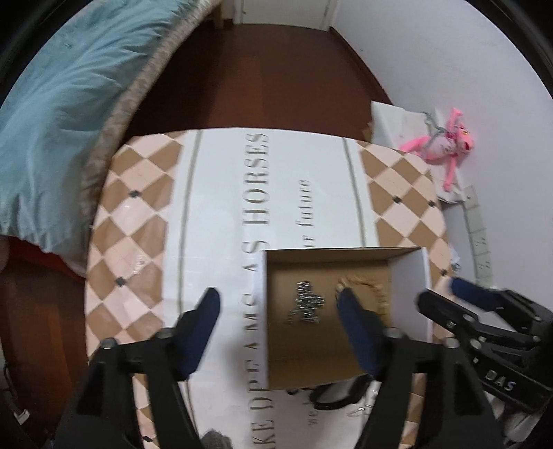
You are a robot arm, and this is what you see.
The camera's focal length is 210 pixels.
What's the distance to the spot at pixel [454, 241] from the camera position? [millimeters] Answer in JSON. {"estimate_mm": 664}
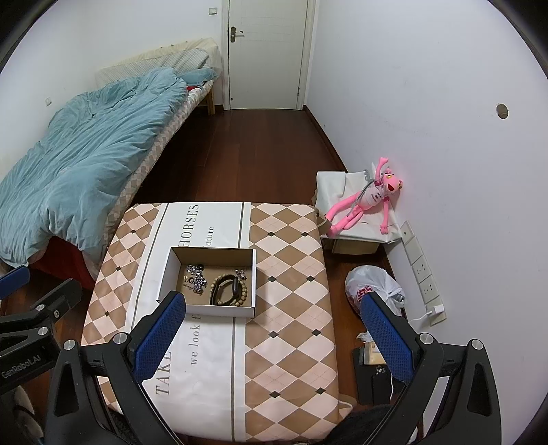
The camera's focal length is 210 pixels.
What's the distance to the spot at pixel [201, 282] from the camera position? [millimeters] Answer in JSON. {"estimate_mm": 424}
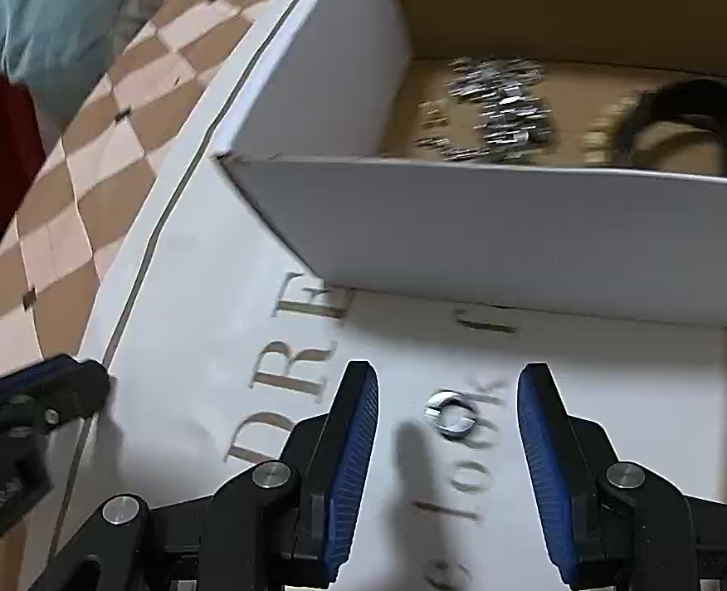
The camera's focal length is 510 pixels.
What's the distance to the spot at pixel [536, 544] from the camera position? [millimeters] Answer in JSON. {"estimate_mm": 122}
